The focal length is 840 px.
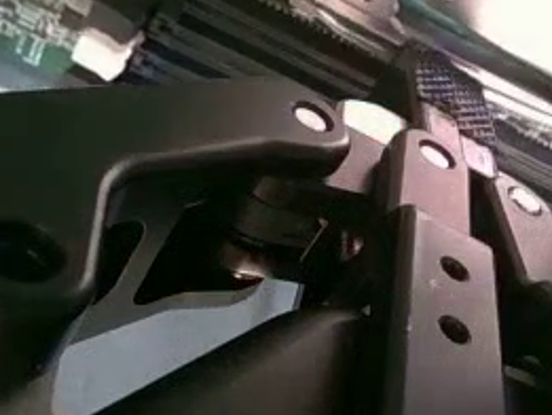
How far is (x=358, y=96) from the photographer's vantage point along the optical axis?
0.163 m

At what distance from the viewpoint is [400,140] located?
0.390 ft

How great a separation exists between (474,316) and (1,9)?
0.395 ft

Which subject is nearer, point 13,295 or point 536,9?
point 13,295

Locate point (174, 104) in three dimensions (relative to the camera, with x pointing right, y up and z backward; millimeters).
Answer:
(-12, 12, -101)

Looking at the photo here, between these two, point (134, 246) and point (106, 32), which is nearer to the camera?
point (134, 246)

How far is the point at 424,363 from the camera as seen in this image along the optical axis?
3.00 inches

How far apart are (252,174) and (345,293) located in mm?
18

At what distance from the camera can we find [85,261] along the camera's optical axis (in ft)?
0.249

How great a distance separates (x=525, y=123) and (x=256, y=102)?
0.250ft

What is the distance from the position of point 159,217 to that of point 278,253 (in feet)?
0.066

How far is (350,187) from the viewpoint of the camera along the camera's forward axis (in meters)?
0.112

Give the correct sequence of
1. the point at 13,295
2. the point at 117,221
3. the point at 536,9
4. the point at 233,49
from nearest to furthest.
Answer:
the point at 13,295 → the point at 117,221 → the point at 536,9 → the point at 233,49

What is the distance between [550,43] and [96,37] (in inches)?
3.02

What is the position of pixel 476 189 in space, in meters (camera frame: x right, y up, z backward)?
(0.030, 0.003, -0.124)

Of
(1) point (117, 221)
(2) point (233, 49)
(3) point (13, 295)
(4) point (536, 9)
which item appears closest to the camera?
(3) point (13, 295)

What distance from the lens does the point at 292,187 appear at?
10.7 centimetres

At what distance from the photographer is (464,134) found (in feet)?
0.442

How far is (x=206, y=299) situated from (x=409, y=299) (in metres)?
0.033

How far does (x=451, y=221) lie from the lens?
10.5 cm

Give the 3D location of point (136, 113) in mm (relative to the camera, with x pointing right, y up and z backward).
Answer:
(-15, 11, -96)

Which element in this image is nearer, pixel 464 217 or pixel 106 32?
pixel 464 217

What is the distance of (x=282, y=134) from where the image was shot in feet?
0.345
